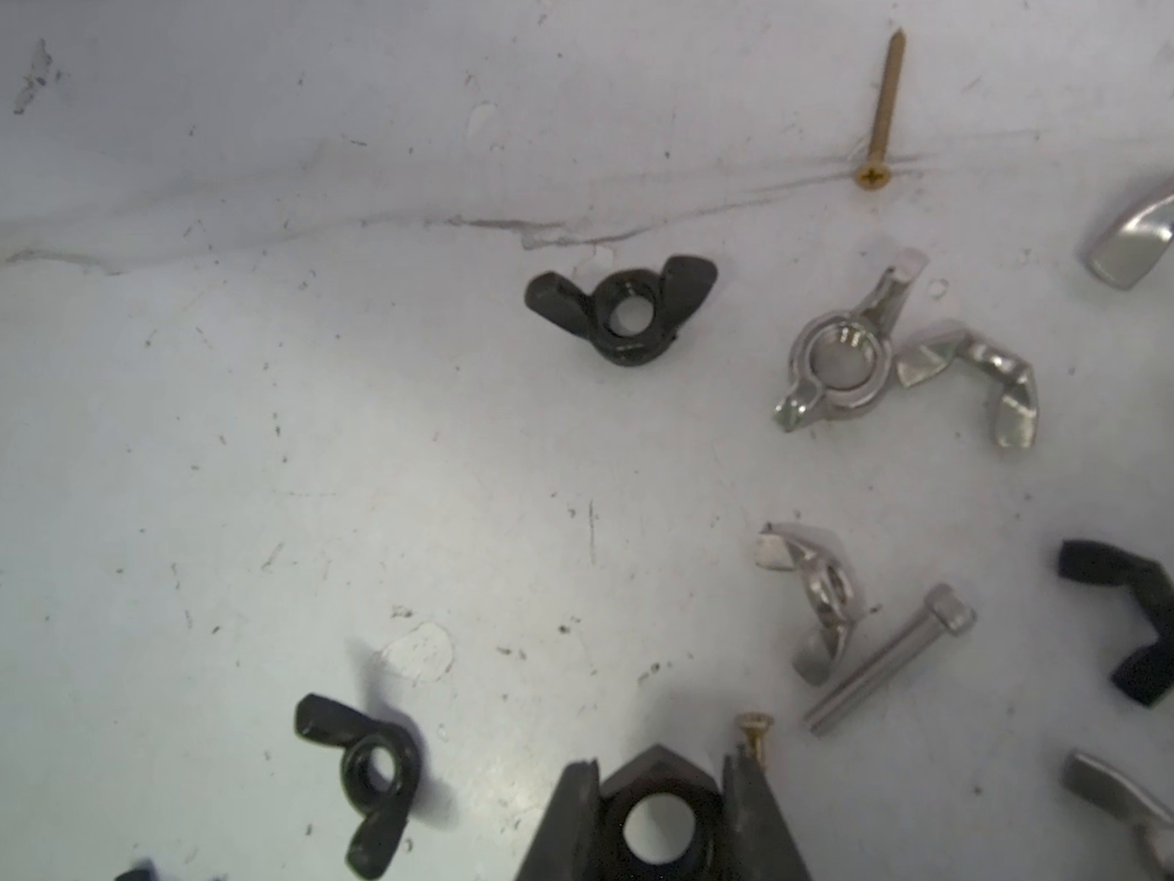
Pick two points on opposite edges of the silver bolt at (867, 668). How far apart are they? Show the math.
Physical size ~ 3.5 cm
Opposite edges: (806, 714), (961, 600)
Apparent size = sqrt((961 - 806)**2 + (714 - 600)**2) = 192 px
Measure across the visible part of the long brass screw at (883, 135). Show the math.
Physical size ~ 3.6 cm
Opposite edges: (870, 190), (906, 44)
Apparent size = sqrt((906 - 870)**2 + (190 - 44)**2) = 150 px
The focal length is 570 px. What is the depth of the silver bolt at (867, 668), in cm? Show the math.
Distance from the camera = focal length * physical size / apparent size = 570 * 3.5 / 192 = 10.4 cm
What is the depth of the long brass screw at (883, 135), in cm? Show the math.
Distance from the camera = focal length * physical size / apparent size = 570 * 3.6 / 150 = 13.7 cm
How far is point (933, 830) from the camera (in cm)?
10.1
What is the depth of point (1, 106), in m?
0.198
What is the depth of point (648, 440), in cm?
12.6
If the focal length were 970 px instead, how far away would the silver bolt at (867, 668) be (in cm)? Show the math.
Distance from the camera = focal length * physical size / apparent size = 970 * 3.5 / 192 = 17.7 cm
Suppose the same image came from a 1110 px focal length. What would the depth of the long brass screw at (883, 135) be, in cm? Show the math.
Distance from the camera = focal length * physical size / apparent size = 1110 * 3.6 / 150 = 26.6 cm
